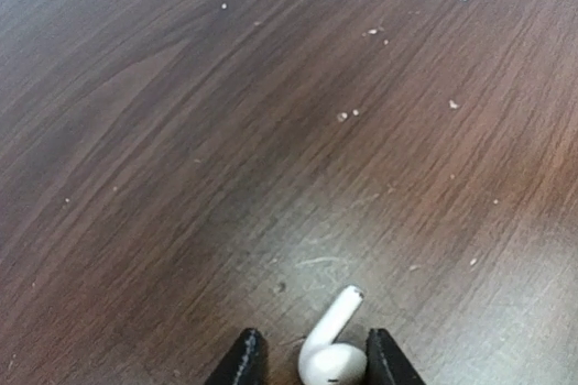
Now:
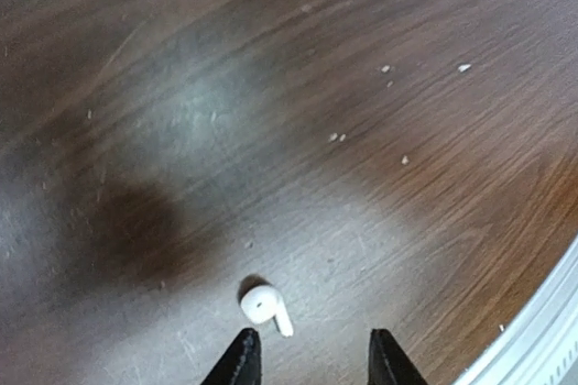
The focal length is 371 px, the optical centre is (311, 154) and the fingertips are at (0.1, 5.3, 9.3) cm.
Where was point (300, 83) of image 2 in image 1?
[278, 82]
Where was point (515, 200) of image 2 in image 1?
out of view
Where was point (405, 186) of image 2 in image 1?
[472, 133]
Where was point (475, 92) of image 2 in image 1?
[494, 12]
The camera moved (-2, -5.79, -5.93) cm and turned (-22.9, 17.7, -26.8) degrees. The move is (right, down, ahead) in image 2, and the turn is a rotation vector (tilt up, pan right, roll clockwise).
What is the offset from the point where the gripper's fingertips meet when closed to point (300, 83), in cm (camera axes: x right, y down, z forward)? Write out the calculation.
In image 1: (278, 82)
Lens distortion: small
Without the rotation = (278, 82) rotated by (22.9, -17.7, 26.8) degrees = (228, -143)
Shift in y = -143 - 83 = -226 px
Pixels from centre = -143 - 154 = -297 px
Depth = (focal length * move down - pixels from centre * move ahead) / shift = (371 * (-5.79) - (-297) * (-5.93)) / (-226) = (-2148.09 - 1761.21) / (-226) = -3909.3 / (-226) = 17.3 cm
Right of the camera = (x - centre x) * depth / focal length = (300 - 311) * 17.3 / 371 = -0.5 cm
Down from the camera = (y - centre y) * depth / focal length = (83 - 154) * 17.3 / 371 = -3.3 cm
Offset = (right, down, depth) - fingertips = (-0.5, -3.3, 17.3) - (0.1, 5.3, 9.3) = (-0.6, -8.6, 8.0) cm
Between the fingers? no
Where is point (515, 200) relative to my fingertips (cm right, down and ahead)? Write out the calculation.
In image 1: out of view, so can't triangulate
Depth by eye ~ 22.9 cm
Right of the camera ~ 14.1 cm
Down from the camera ~ 3.2 cm
Offset = (right, down, depth) - fingertips = (14.1, 3.2, 22.9) - (0.1, 5.3, 9.3) = (14.0, -2.1, 13.6) cm
Between the fingers? no
